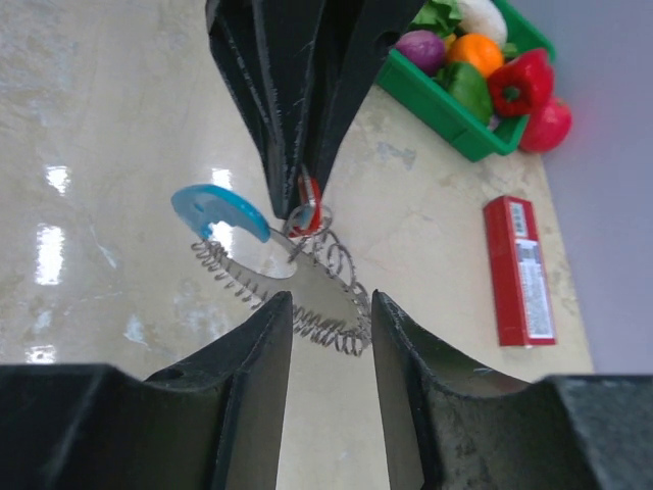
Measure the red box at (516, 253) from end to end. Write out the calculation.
Actual size ≈ 18.4 cm
Edge pixels: (510, 196), (528, 345)
Apparent size = √((528 − 510)² + (345 − 196)²) = 150 px
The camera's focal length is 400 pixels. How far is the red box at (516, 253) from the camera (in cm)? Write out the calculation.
Depth = focal length × actual size ÷ apparent size = 400 × 18.4 ÷ 150 = 49.1 cm
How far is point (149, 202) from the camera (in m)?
0.383
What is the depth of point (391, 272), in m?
0.462
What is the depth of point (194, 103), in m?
0.427
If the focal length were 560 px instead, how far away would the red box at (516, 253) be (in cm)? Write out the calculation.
Depth = focal length × actual size ÷ apparent size = 560 × 18.4 ÷ 150 = 68.7 cm
